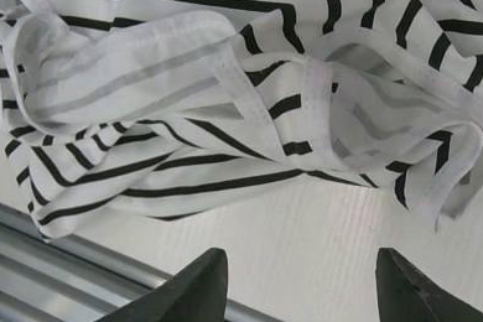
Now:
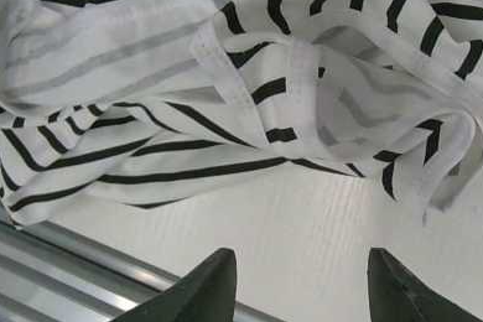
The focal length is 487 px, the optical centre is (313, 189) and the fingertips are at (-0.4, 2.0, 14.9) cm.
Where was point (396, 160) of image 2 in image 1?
[408, 170]
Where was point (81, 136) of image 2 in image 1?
[106, 152]
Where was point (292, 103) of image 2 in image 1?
[307, 118]
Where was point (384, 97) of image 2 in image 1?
[395, 110]
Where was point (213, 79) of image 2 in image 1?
[232, 97]
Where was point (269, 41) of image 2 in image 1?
[285, 60]
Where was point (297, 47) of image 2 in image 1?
[311, 65]
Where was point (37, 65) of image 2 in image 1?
[65, 85]
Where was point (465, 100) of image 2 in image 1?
[473, 112]
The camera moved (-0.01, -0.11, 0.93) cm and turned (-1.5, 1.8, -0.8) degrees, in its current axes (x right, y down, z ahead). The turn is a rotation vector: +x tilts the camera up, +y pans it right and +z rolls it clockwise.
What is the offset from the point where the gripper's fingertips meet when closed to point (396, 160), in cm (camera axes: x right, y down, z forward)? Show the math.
In image 1: (408, 170)
Lens distortion: small
Corrected for the turn = (408, 170) rotated by (1.5, -1.8, 0.8) degrees = (393, 159)
Shift in x = 393 − 396 = -3 px, too small to triangulate
Estimated depth ≈ 21.9 cm
Right of the camera = (x − centre x) × depth / focal length = (396 − 313) × 21.9 / 487 = 3.7 cm
Down from the camera = (y − centre y) × depth / focal length = (160 − 189) × 21.9 / 487 = -1.3 cm
Offset = (right, down, depth) − fingertips = (3.7, -1.3, 21.9) − (-0.4, 2.0, 14.9) = (4.1, -3.3, 7.0) cm
If I closed now, would that point be between the fingertips? no
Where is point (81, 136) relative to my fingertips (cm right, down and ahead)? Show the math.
In image 1: (106, 152)
Lens distortion: small
Corrected for the turn = (106, 152) rotated by (1.5, -1.8, 0.8) degrees = (88, 135)
Shift in x = 88 − 81 = 7 px, too small to triangulate
Estimated depth ≈ 27.4 cm
Right of the camera = (x − centre x) × depth / focal length = (81 − 313) × 27.4 / 487 = -13.1 cm
Down from the camera = (y − centre y) × depth / focal length = (136 − 189) × 27.4 / 487 = -3.0 cm
Offset = (right, down, depth) − fingertips = (-13.1, -3.0, 27.4) − (-0.4, 2.0, 14.9) = (-12.7, -5.0, 12.5) cm
If I closed now, would that point be between the fingertips? no
